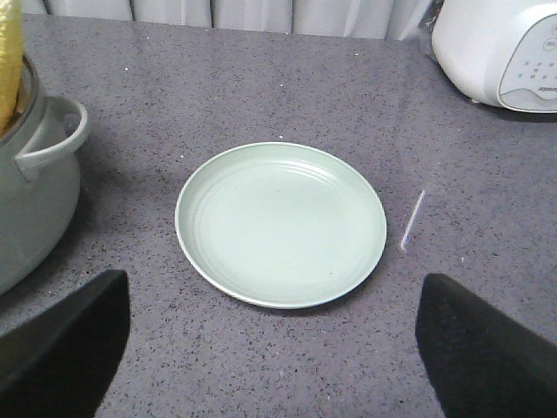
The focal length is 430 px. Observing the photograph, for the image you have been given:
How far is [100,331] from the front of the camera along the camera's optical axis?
0.326ft

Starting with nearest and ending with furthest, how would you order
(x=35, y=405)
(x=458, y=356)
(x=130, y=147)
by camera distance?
(x=35, y=405), (x=458, y=356), (x=130, y=147)

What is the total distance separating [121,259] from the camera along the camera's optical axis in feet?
1.28

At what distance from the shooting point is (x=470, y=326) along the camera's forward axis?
9.4cm

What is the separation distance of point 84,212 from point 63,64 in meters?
0.28

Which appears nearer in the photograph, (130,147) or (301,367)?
(301,367)

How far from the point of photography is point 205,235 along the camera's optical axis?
15.84 inches

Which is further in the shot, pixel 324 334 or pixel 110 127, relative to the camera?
pixel 110 127

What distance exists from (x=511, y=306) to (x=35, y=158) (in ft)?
1.33

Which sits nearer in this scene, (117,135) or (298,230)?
(298,230)

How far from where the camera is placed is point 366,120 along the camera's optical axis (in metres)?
0.56

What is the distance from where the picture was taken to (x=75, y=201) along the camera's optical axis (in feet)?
1.26

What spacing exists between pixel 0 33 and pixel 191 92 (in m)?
0.32

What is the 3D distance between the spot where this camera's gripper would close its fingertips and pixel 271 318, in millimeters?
253

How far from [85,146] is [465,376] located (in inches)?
18.79

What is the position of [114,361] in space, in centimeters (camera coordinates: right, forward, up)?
(-4.1, 10.8, -4.1)

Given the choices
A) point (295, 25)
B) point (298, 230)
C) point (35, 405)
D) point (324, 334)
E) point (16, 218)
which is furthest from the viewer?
point (295, 25)

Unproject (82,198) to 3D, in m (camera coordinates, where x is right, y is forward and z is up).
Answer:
(-0.198, 0.437, -0.002)

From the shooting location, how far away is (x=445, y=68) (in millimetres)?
613

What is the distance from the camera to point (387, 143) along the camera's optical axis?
532mm

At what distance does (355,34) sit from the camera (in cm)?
70.5

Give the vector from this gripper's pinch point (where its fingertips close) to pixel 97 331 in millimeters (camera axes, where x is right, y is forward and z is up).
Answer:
(-41, -23, 0)

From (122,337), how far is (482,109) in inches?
23.60

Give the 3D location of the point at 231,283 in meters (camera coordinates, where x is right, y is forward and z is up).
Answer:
(-0.040, 0.361, -0.073)

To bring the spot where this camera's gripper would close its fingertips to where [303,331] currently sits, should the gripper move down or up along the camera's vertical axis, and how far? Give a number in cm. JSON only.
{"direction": "down", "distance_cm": 8.2}

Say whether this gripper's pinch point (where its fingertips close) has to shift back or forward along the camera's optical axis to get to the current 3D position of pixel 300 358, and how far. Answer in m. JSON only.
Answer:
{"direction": "forward", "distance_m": 0.222}

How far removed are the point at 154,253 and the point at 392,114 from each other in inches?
14.05
